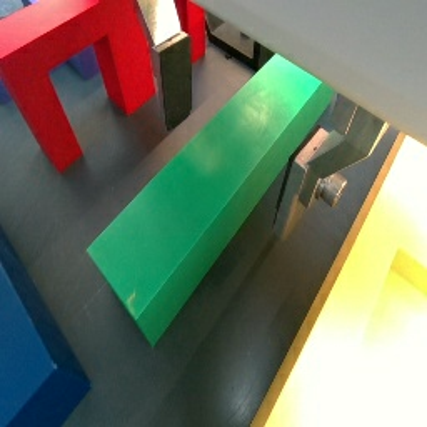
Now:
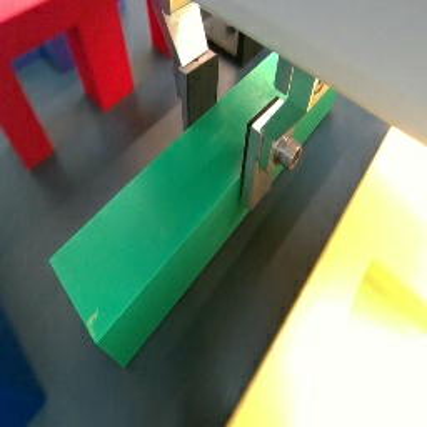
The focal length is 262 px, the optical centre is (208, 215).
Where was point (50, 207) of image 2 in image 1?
[82, 207]
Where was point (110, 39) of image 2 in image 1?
[135, 47]
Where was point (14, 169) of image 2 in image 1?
[45, 172]
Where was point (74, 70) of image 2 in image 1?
[98, 77]
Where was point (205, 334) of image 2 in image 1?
[234, 323]
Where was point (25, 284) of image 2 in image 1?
[63, 279]
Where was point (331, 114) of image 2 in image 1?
hidden
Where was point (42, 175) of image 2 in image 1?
[72, 178]
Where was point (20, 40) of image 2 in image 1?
[58, 52]
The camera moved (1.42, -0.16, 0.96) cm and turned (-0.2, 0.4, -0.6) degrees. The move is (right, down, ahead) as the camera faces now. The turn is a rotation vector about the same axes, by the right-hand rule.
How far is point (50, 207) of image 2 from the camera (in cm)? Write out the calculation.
Same point in image 1: (82, 207)
Lens distortion: small
Corrected for the turn = (82, 207) rotated by (0.2, -0.4, 0.6) degrees = (80, 205)
Parallax in x = 80 - 50 = 30 px
Pixels from centre = 80 - 208 = -128 px
Depth = (focal length * move right - pixels from centre * move ahead) / parallax = (262 * 1.42 - (-128) * 0.96) / 30 = (372.04 - (-122.88)) / 30 = 494.92 / 30 = 16.5 cm
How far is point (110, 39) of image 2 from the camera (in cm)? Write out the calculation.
Same point in image 1: (135, 47)
Lens distortion: small, but non-square pixels can throw off triangulation
Estimated depth ~ 18.2 cm
